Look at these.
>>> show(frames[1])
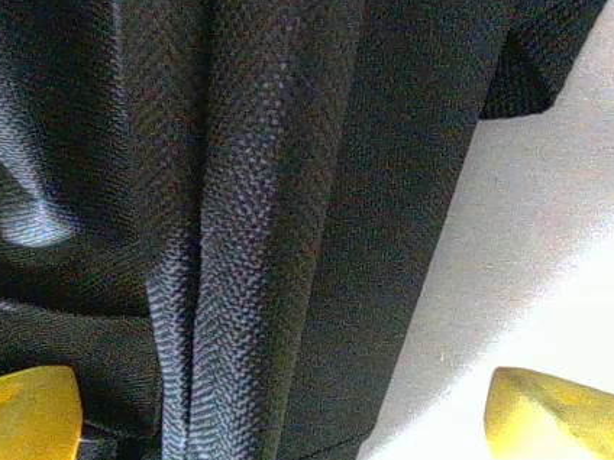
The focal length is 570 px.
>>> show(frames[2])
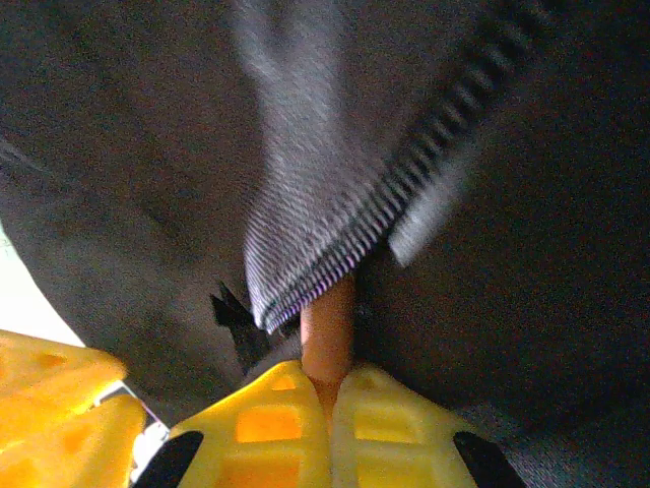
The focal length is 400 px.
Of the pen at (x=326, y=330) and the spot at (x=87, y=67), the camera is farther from the spot at (x=87, y=67).
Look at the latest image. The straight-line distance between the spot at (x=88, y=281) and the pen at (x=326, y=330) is 115 mm.
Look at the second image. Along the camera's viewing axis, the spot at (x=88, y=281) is 151 mm out.
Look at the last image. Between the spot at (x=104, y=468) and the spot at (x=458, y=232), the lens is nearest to the spot at (x=458, y=232).
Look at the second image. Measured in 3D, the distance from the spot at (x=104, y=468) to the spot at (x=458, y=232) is 95 mm.
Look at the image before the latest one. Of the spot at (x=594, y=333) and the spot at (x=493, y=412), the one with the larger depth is the spot at (x=594, y=333).
